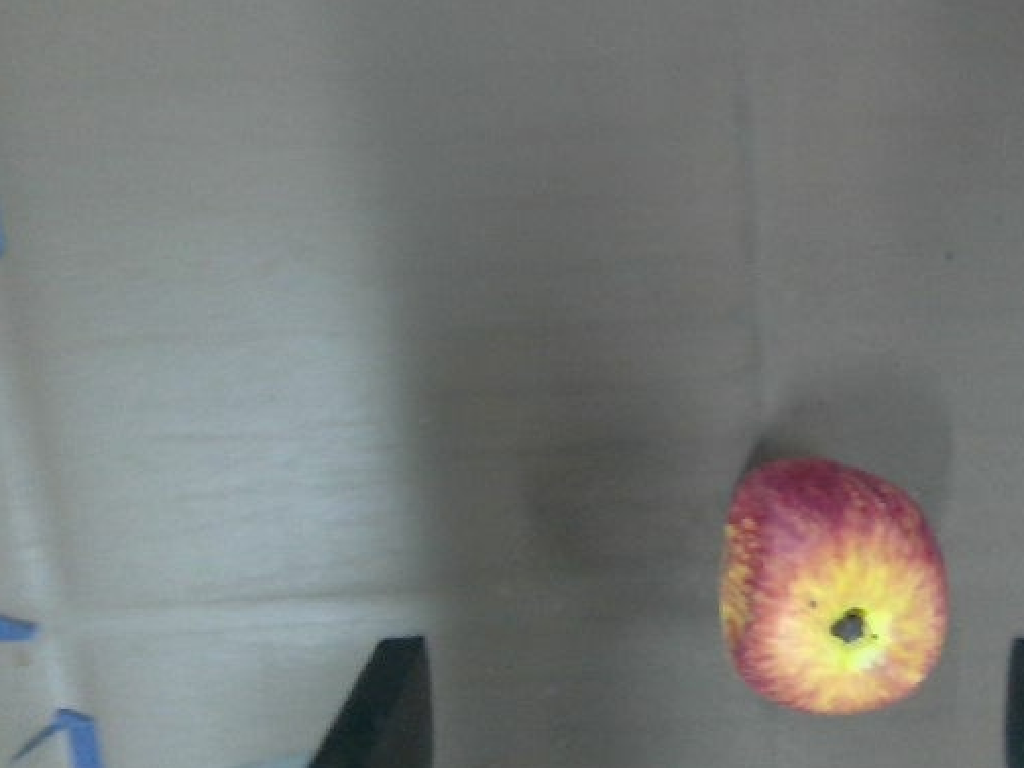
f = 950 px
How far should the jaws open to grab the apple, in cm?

5.1 cm or so.

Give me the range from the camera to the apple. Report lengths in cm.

20.4 cm or so.

